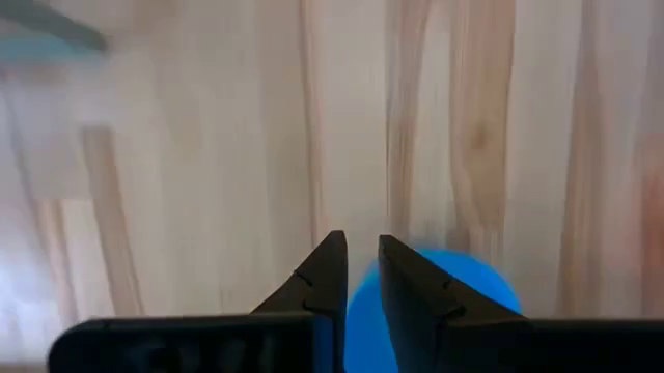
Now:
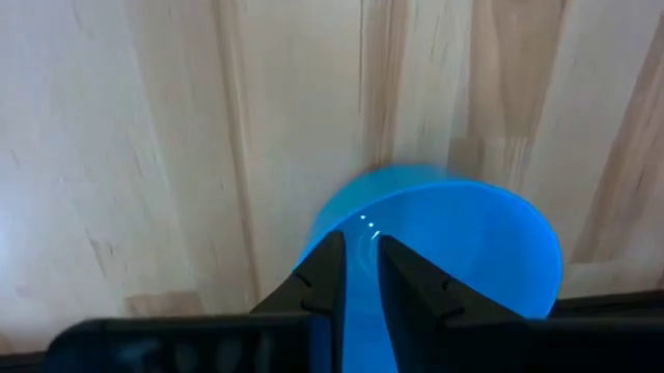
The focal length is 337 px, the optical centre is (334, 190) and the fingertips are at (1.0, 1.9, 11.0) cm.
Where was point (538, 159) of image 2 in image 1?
[509, 243]
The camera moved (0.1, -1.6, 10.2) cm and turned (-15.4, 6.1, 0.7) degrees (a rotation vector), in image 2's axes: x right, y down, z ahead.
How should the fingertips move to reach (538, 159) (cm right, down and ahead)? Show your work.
Match in image 1: (509, 243)
Lens distortion: small
With the camera's turn undone = (509, 243) rotated by (15.4, -6.1, -0.7) degrees = (465, 150)
Shift in x = 465 − 538 = -73 px
Pixels from centre = 465 − 334 = 131 px
Depth = (focal length × move right − pixels from centre × move ahead) ÷ shift = (337 × 0.1 − 131 × 10.2) ÷ (-73) = (33.7 − 1336.2) ÷ (-73) = -1302.5 ÷ (-73) = 17.8 cm
Right of the camera = (x − centre x) × depth ÷ focal length = (538 − 334) × 17.8 ÷ 337 = 10.8 cm
Down from the camera = (y − centre y) × depth ÷ focal length = (159 − 190) × 17.8 ÷ 337 = -1.6 cm
From the fingertips = (right, down, depth) − fingertips = (10.8, -1.6, 17.8) − (1.0, 1.9, 11.0) = (9.8, -3.5, 6.8) cm
Is that point where the fingertips would close? no
